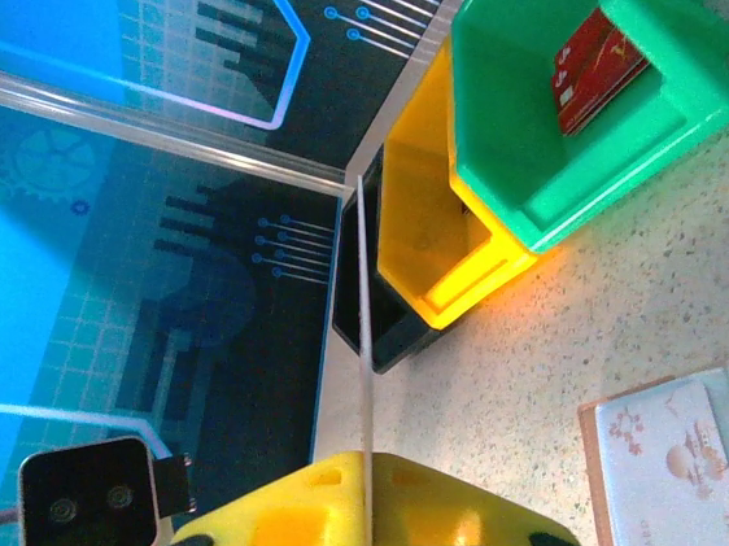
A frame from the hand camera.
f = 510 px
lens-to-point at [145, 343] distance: 0.790m
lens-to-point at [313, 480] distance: 0.078m
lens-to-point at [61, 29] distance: 0.758m
